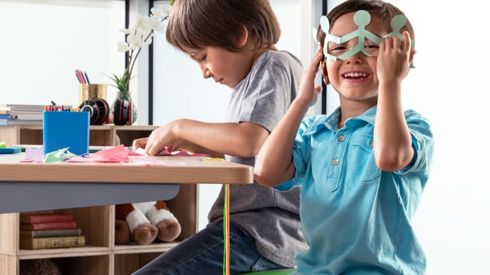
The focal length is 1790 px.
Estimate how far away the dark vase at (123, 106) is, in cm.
454.4
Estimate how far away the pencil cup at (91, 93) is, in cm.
456.1
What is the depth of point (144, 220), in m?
4.629
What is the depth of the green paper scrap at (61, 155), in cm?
306.1
